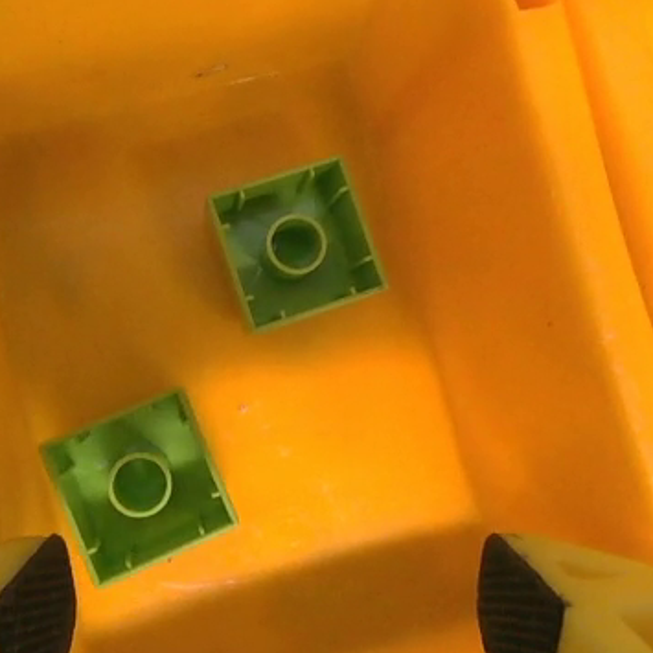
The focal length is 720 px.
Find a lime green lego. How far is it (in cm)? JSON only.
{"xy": [138, 484], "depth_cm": 15.0}
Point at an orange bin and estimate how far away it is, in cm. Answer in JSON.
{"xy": [0, 83], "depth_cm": 14.5}
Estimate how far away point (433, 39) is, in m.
0.130
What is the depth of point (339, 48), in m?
0.169
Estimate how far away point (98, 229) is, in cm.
17.3
